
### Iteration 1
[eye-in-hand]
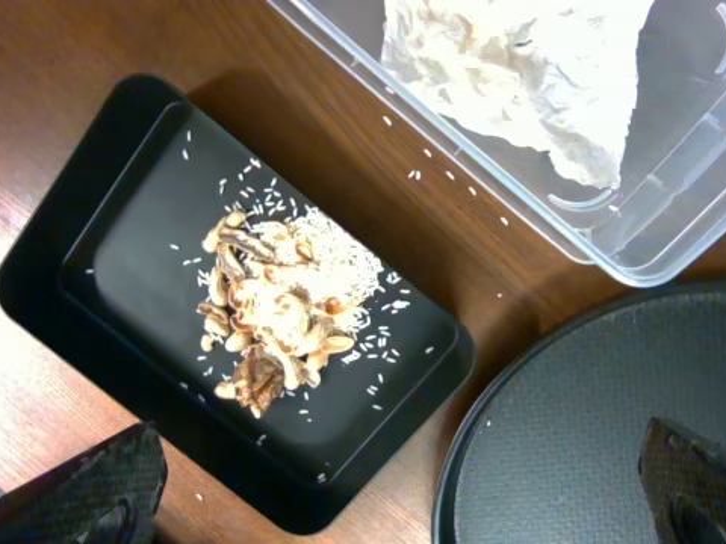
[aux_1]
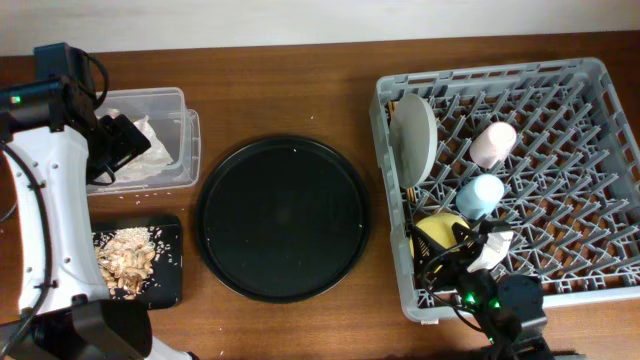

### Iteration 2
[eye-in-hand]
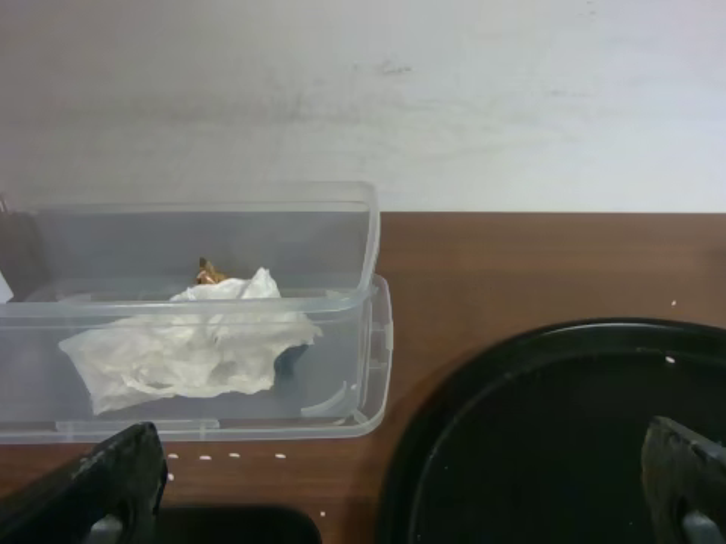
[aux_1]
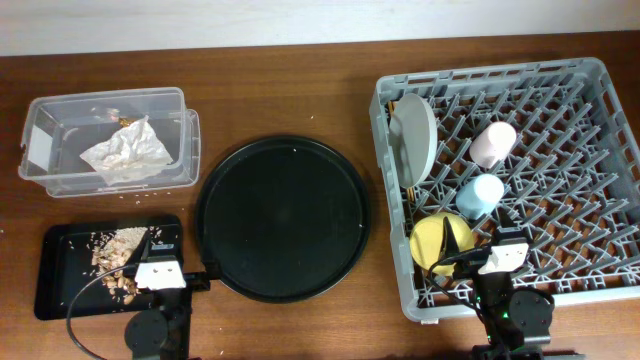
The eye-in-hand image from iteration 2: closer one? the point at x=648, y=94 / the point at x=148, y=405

point at x=148, y=405

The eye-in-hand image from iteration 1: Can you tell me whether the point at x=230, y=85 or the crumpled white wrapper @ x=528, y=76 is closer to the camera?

crumpled white wrapper @ x=528, y=76

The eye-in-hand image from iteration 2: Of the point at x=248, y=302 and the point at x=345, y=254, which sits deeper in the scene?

point at x=345, y=254

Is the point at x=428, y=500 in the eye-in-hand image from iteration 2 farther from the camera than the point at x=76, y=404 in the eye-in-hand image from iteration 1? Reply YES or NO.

NO

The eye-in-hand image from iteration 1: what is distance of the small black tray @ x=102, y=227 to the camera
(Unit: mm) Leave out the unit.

359

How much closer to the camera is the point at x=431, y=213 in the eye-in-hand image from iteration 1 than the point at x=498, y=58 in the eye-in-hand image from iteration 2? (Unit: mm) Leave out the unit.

202

